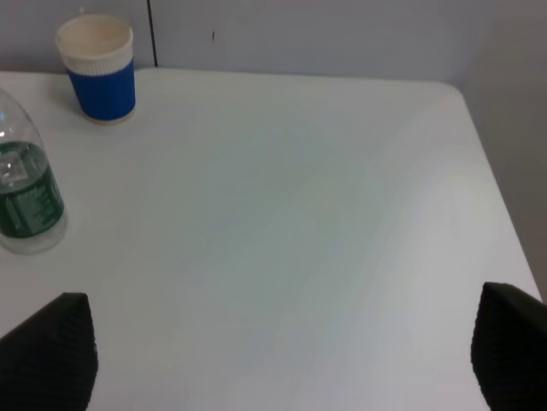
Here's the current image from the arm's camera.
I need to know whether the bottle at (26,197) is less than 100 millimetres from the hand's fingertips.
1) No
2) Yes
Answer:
1
